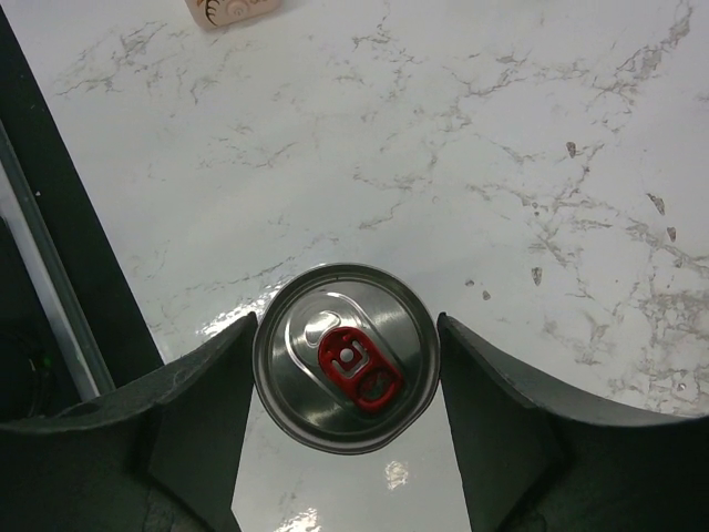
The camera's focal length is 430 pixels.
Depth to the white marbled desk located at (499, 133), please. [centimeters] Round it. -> 27 cm
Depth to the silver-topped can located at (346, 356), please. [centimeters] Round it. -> 12 cm
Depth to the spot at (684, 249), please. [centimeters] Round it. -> 26 cm
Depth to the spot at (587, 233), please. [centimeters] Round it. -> 26 cm
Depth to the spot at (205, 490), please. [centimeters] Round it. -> 10 cm
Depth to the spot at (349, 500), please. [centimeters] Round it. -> 24 cm
